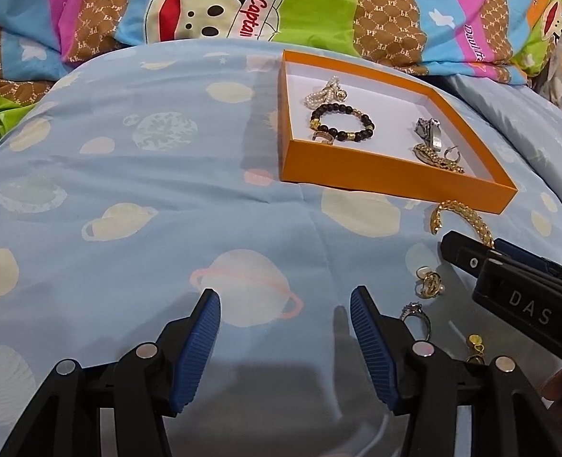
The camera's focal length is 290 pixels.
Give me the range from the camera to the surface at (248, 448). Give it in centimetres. roughly 9.2 centimetres
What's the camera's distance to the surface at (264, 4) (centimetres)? roughly 36.9 centimetres
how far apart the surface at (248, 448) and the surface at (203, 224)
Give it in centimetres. roughly 11.5 centimetres
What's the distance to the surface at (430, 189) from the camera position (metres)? roughly 0.194 metres
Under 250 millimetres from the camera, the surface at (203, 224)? yes
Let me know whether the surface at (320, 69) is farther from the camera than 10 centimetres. yes
